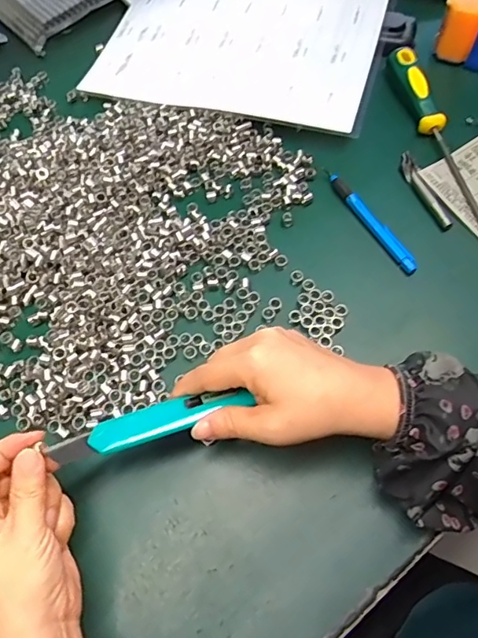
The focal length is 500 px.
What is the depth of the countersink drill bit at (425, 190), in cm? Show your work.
Edges: (401, 155), (447, 230)
True size ≈ 7.9 cm
Apparent size = √((447 − 401)² + (230 − 155)²) = 88 px
Distance from the camera = focal length × true size ÷ apparent size = 500 × 7.9 ÷ 88 = 44.9 cm
